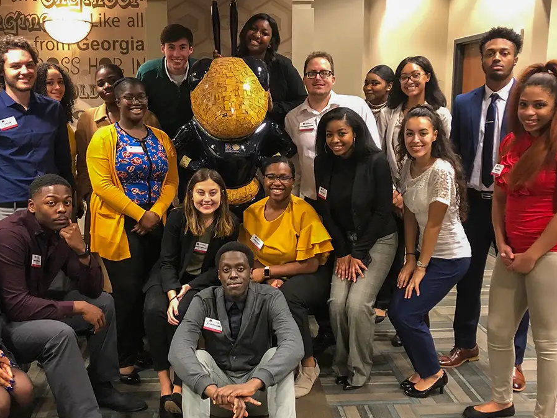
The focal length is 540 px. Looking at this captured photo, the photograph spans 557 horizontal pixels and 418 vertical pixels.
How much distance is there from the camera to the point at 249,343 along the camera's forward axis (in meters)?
2.21

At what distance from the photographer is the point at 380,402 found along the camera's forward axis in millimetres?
2598

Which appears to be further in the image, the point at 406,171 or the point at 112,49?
the point at 112,49

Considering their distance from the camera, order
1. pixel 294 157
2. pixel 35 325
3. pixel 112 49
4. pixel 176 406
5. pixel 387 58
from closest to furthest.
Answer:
pixel 35 325, pixel 176 406, pixel 294 157, pixel 112 49, pixel 387 58

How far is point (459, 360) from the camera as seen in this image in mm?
2955

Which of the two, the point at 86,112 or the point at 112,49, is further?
the point at 112,49

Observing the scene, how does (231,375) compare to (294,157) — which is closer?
(231,375)

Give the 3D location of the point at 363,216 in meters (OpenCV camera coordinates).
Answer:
(0.41, 0.04, 2.67)

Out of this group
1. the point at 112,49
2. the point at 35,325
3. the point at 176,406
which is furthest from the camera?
the point at 112,49

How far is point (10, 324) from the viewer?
2.02 metres

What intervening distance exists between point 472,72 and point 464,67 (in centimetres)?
20

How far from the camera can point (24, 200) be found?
2.51m

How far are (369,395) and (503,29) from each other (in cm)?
184

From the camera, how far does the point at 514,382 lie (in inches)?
106

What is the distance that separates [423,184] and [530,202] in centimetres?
48

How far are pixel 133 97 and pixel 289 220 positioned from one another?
0.95m

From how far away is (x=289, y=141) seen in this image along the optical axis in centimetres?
275

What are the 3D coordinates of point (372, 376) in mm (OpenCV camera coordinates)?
(484, 865, 2843)

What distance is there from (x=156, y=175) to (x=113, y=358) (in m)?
0.88

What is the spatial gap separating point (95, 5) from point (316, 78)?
244 centimetres

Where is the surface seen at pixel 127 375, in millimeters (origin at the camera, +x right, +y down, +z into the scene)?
(-764, 843, 2715)

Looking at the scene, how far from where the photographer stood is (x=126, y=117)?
2.57 meters

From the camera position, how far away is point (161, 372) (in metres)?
2.48
